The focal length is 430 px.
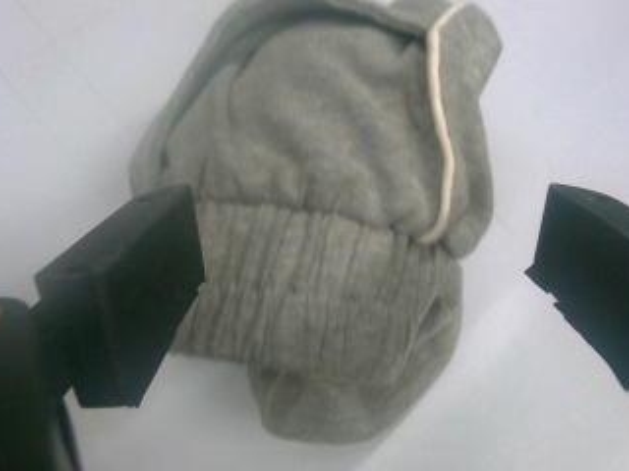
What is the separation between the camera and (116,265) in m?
0.070

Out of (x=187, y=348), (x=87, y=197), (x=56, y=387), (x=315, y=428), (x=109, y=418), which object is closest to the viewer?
(x=56, y=387)

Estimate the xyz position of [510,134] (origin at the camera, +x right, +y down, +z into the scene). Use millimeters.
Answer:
(116, -60, 244)

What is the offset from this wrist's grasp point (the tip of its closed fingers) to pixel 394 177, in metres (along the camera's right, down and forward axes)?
(0.008, -0.011, 0.005)

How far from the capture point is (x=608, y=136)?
25.0 centimetres

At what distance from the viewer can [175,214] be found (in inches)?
3.43

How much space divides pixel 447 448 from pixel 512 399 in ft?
0.139

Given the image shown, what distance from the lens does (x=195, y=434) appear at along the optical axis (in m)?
0.195

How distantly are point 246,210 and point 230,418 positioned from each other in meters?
0.124

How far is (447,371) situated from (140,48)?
0.233 m

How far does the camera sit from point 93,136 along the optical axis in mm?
221

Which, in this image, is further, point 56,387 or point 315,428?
point 315,428

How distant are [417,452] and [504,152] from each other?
170 millimetres

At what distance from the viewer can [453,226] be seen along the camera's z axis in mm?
117

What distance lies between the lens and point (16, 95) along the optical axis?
0.729 feet

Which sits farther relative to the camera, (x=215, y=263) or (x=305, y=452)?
(x=305, y=452)

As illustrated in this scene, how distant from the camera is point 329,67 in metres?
0.118

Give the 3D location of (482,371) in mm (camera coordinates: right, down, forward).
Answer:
(86, 70, 212)

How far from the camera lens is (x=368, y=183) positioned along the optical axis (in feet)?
0.368

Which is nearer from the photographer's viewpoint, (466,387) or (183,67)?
(466,387)

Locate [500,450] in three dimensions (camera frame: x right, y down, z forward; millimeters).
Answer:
(92, 107, 204)

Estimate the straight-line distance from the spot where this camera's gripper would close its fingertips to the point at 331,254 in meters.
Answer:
0.013

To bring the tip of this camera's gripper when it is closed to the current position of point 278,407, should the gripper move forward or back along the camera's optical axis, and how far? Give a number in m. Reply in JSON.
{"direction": "forward", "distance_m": 0.057}

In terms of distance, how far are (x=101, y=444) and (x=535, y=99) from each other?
0.961 ft

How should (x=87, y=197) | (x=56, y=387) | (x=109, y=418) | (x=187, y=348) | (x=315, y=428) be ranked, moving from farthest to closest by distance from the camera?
(x=87, y=197), (x=109, y=418), (x=315, y=428), (x=187, y=348), (x=56, y=387)

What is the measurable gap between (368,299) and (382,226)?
0.064 feet

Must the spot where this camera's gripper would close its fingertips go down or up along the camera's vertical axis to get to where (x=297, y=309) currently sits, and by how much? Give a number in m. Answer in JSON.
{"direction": "down", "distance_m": 0.023}
